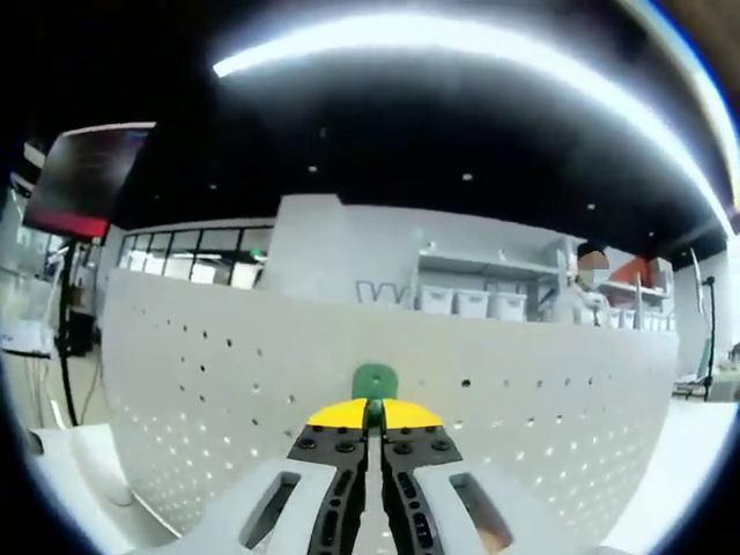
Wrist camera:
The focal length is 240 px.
Give me the depth of point 312,261. Measure in m.
2.7m
Determine the additional camera distance of point 223,264 over the green hook located at 372,380. Measure in m.
3.3m
Which object, point 370,213 or point 404,333, has more distance to the camera?
point 370,213
Who is nearer to the camera, the pegboard mounting plate located at 207,382 or point 275,274?
the pegboard mounting plate located at 207,382
Find the distance between point 310,288 and the camera. Measure in m.
2.6m
Quick check: how far is point 310,288 from the pegboard mounting plate located at 207,382? Measure in m.
2.5m
